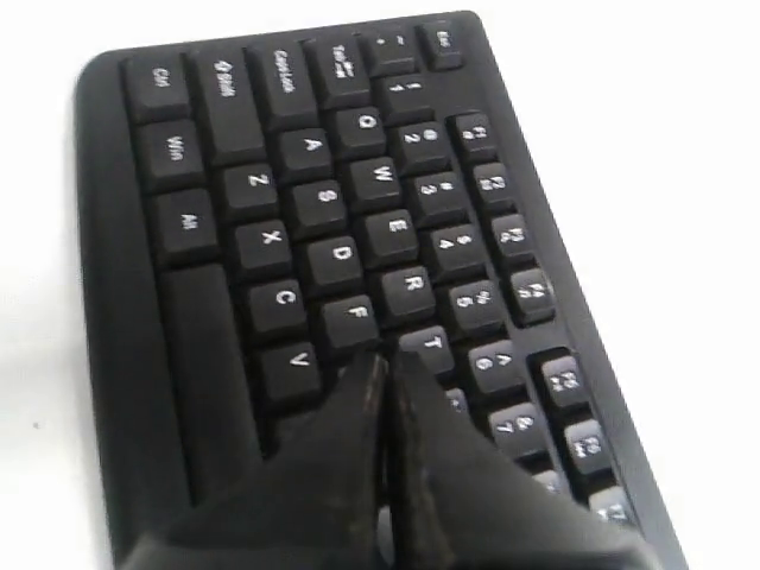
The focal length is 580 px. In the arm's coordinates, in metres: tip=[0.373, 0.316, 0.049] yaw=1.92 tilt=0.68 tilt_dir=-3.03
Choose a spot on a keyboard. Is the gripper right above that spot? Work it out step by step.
Keyboard: at (304, 198)
Where the gripper would land: (353, 429)
Gap right in the image ≈ -0.016 m
Gap up in the image ≈ 0.067 m
Image right, in the arm's axes = (cos(yaw), sin(yaw)) = (cos(1.92), sin(1.92)) = (-0.342, 0.940)
Image up, in the arm's axes = (-sin(yaw), cos(yaw)) = (-0.940, -0.342)
Move = gap right × image right + gap up × image up = -0.016 × (-0.342, 0.940) + 0.067 × (-0.940, -0.342) = (-0.058, -0.038) m
Goal = tip + move = (0.373, 0.316) + (-0.058, -0.038) = (0.315, 0.278) m
Distance to move = √((-0.058)² + (-0.038)²) = 0.069 m
Lined up (within 0.02 m)? 0.069 ≥ 0.02, so no
